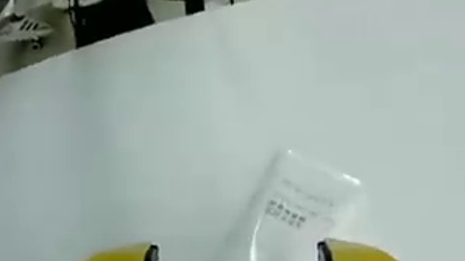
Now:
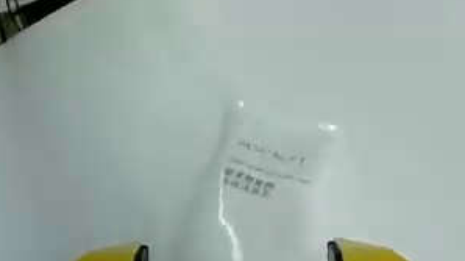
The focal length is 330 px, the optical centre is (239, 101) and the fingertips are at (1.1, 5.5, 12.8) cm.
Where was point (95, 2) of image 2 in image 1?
[167, 32]
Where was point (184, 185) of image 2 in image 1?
[227, 208]
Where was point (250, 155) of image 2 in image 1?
[290, 192]
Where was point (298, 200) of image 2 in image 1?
[324, 235]
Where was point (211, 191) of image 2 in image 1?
[252, 217]
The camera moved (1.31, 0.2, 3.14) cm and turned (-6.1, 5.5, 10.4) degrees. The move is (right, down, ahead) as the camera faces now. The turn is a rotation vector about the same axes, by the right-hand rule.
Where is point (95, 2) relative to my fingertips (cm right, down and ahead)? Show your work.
In image 1: (167, 32)
Lens distortion: too large to triangulate
Depth by eye ~ 24.3 cm
Right of the camera ~ -11.7 cm
Down from the camera ~ -8.1 cm
Offset = (right, down, depth) - fingertips = (-11.7, -8.1, 24.3) - (1.1, 5.5, 12.8) = (-12.8, -13.6, 11.5) cm
Between the fingers? no
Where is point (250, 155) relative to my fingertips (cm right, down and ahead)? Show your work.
In image 1: (290, 192)
Lens distortion: too large to triangulate
Depth by eye ~ 16.7 cm
Right of the camera = (x - centre x) * depth / focal length = (250 - 239) * 16.7 / 330 = 0.6 cm
Down from the camera = (y - centre y) * depth / focal length = (155 - 101) * 16.7 / 330 = 2.7 cm
Offset = (right, down, depth) - fingertips = (0.6, 2.7, 16.7) - (1.1, 5.5, 12.8) = (-0.5, -2.8, 3.9) cm
Between the fingers? no
